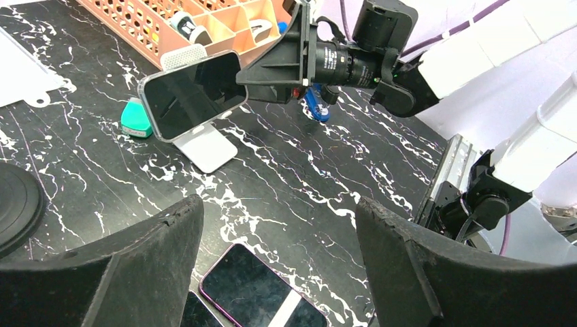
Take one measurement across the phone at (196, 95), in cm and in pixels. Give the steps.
Real size ≈ 7.1 cm
Edges: (184, 66), (207, 121)
Size in the image = √((207 - 184)² + (121 - 66)²) = 60 px
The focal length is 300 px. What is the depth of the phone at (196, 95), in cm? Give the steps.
Depth = focal length · real size / size in the image = 300 · 7.1 / 60 = 35.5 cm
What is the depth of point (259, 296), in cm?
32.9
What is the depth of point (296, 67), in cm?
36.4
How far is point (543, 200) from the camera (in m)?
0.681
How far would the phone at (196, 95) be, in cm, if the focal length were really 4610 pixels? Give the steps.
Depth = focal length · real size / size in the image = 4610 · 7.1 / 60 = 545.5 cm
